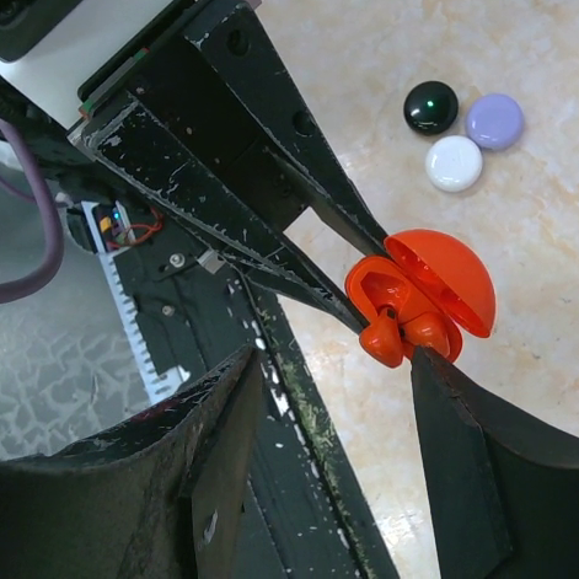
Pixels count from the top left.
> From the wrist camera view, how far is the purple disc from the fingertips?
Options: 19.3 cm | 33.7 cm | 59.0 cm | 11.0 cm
33.7 cm
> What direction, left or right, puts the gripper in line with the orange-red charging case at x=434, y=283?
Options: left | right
right
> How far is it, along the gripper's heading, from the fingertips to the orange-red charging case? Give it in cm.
2.4 cm
